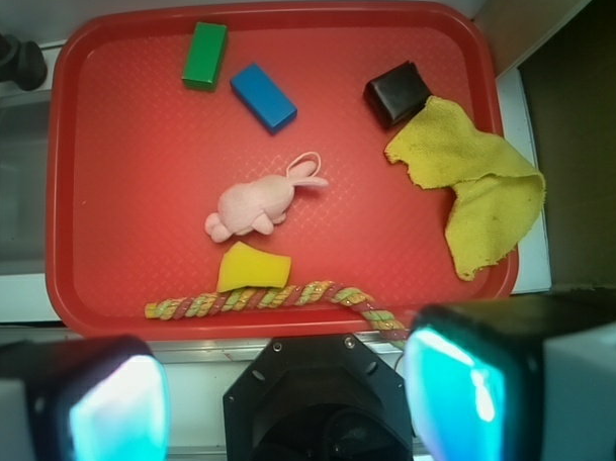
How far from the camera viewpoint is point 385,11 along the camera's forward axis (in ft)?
1.019

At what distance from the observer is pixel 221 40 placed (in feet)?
0.955

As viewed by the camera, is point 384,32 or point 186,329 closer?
point 186,329

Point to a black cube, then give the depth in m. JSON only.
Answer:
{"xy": [397, 92], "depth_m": 0.287}

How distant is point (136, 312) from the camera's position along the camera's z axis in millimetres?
273

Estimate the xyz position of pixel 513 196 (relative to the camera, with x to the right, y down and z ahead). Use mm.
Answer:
(176, -29, 286)

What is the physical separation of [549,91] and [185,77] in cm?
32.8

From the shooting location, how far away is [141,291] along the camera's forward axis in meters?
0.275

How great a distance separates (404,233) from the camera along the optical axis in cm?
29.9

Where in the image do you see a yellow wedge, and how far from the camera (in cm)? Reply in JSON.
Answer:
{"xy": [252, 268], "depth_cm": 26.1}

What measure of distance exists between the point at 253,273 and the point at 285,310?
1.73 inches

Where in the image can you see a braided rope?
(275, 298)

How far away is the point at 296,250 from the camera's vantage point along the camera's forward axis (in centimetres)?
28.9

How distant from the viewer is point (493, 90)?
0.310 m

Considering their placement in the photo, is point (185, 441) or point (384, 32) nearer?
point (185, 441)

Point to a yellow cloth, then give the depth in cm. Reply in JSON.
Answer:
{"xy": [477, 183], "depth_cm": 28.8}

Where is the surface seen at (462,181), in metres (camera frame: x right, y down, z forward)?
(0.135, -0.043, 0.294)

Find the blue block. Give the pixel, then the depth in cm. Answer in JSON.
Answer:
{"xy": [264, 96], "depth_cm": 28.7}

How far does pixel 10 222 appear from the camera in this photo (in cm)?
27.4

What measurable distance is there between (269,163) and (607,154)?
271 mm

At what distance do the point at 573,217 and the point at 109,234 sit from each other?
0.405m

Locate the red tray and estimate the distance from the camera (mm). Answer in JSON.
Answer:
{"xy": [113, 192], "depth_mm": 282}
